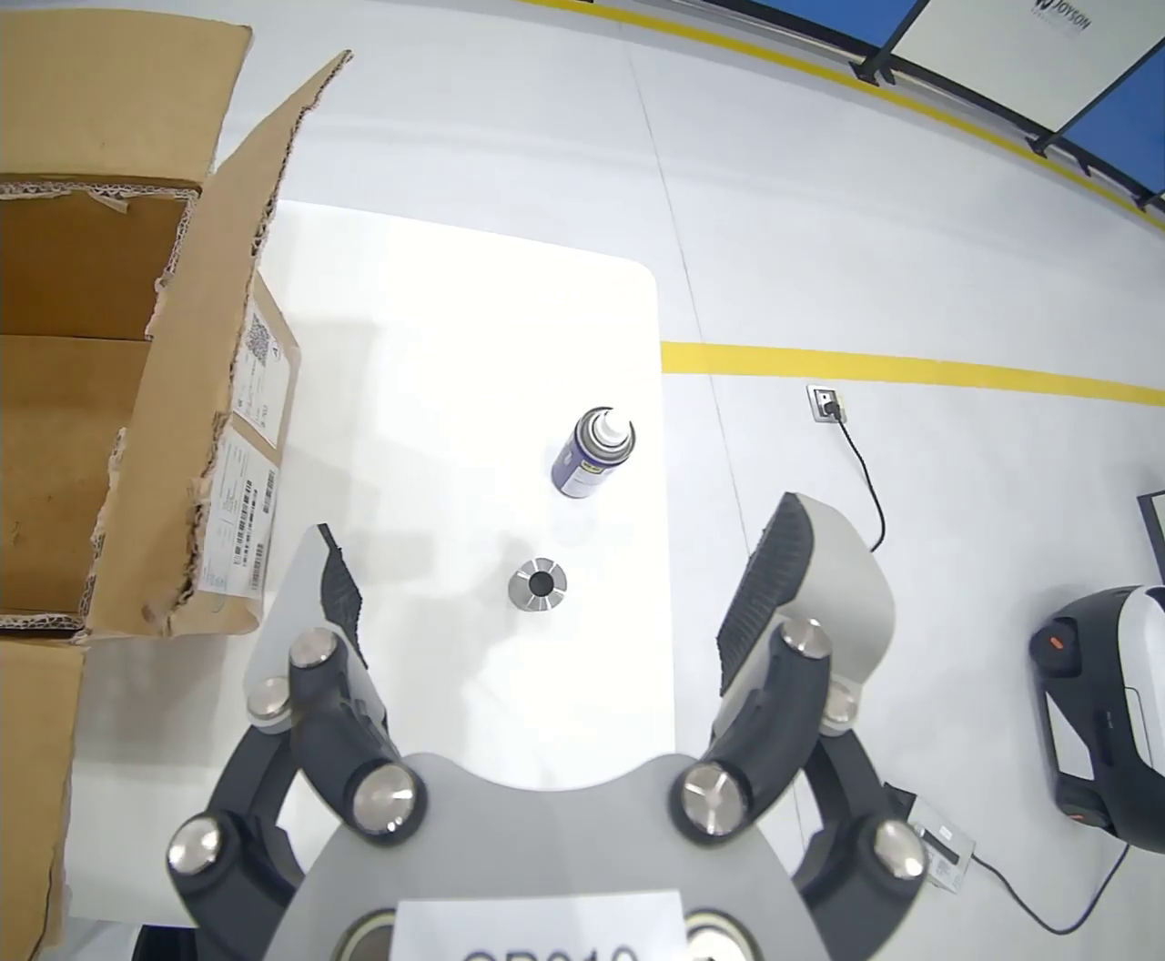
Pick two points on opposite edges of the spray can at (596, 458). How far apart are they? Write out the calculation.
Real span ≈ 4.0 cm
Opposite edges: (569, 438), (614, 471)
Apparent span = sqrt((614 - 569)^2 + (471 - 438)^2) = 56 px
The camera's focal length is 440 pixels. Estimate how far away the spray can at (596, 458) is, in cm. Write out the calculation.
Distance = focal length * real span / apparent span = 440 * 4.0 / 56 = 31.4 cm
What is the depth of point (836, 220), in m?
1.56
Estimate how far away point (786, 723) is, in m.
0.07
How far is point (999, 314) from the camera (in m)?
1.65
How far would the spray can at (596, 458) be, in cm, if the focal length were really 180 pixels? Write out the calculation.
Distance = focal length * real span / apparent span = 180 * 4.0 / 56 = 12.9 cm
